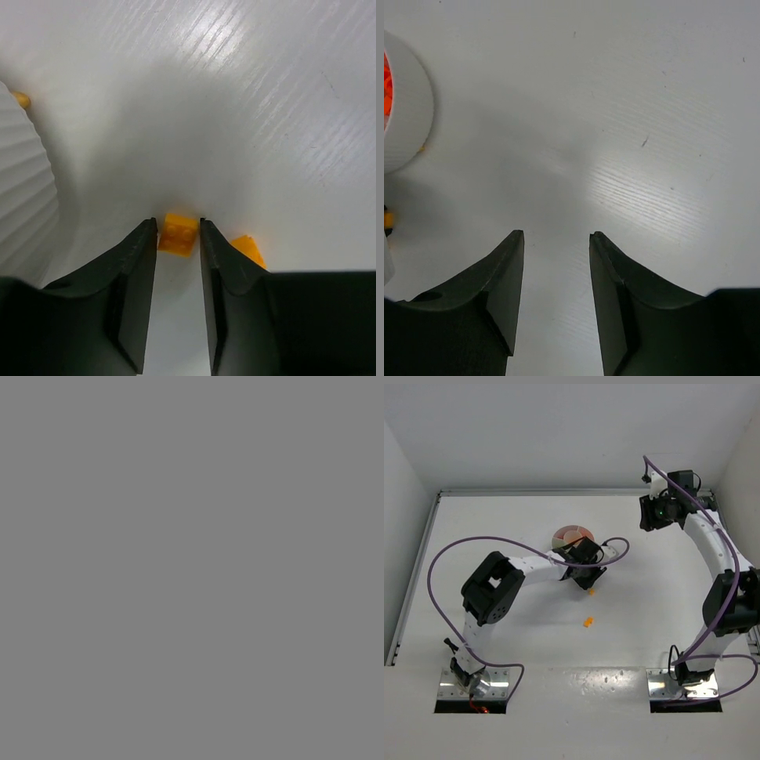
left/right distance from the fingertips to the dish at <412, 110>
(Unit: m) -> 0.126 m to the left
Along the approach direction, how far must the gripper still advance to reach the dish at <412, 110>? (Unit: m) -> around 0.147 m
